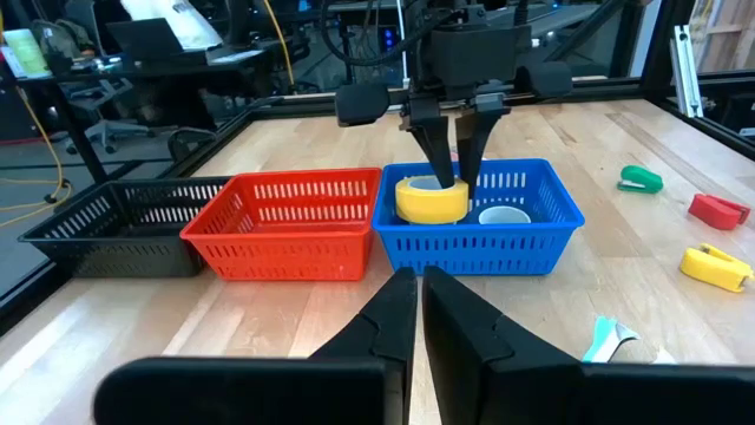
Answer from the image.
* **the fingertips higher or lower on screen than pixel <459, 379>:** higher
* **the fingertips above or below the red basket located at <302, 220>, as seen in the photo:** below
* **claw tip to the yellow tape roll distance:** 8 inches
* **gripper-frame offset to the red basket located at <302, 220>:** left 4 inches; down 3 inches; forward 11 inches
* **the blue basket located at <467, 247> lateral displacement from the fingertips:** right 2 inches
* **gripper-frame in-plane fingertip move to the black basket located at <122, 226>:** left 12 inches; down 4 inches
